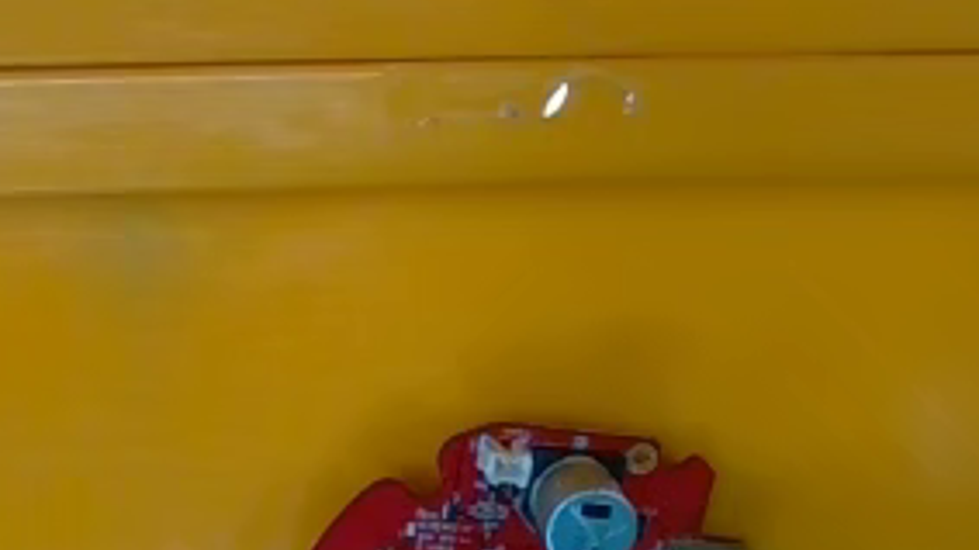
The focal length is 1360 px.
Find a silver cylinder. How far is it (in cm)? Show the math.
Position in the image: (579, 513)
Opposite edges: (541, 537), (624, 495)
Apparent span = √((624 - 541)² + (537 - 495)²) = 93 px
Physical span ≈ 1.6 cm
Depth = focal length · physical span / apparent span = 1360 · 1.6 / 93 = 23.4 cm
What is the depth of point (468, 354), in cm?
24.5
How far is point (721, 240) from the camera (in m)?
0.24
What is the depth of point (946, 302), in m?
0.24
